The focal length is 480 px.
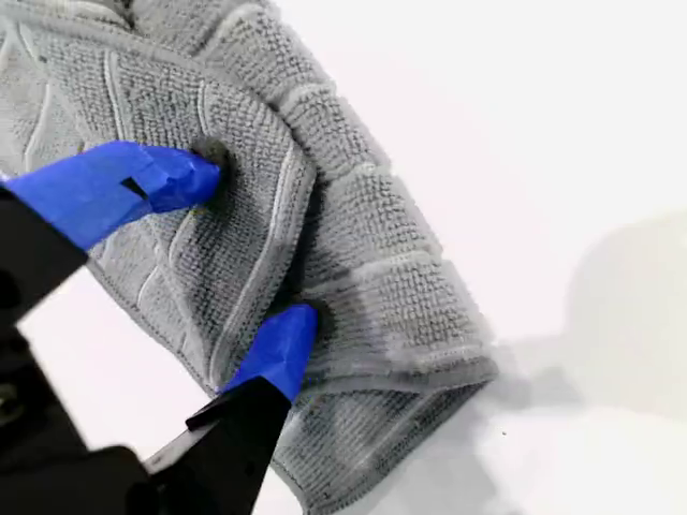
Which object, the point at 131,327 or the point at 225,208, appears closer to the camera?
the point at 225,208

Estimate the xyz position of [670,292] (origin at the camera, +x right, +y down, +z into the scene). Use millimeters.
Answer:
(66, 7, 100)

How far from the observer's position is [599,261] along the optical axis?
10.5 centimetres

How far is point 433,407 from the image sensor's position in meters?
0.127

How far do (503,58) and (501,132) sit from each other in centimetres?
1.6

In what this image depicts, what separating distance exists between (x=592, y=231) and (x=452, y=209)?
3.1cm

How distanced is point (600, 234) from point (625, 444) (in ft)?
0.159

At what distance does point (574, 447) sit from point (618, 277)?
0.141 ft

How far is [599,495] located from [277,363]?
8.2 centimetres

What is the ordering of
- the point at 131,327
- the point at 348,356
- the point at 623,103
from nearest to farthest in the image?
the point at 623,103 < the point at 348,356 < the point at 131,327

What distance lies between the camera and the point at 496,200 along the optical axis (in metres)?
0.114

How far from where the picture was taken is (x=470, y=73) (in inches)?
4.48

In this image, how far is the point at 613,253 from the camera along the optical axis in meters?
0.104

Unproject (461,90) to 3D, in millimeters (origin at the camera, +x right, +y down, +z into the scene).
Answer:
(27, -40, 115)

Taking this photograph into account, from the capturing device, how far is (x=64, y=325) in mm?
226

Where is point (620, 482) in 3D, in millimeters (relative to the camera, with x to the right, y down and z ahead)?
(63, 52, 112)

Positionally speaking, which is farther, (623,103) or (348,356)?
(348,356)

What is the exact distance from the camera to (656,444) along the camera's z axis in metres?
0.107

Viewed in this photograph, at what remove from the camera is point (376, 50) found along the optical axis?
12.4cm

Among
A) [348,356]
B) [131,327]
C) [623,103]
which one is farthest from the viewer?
[131,327]

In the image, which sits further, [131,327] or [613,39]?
[131,327]

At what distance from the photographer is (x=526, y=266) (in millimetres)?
113

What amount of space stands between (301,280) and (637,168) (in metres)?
0.085
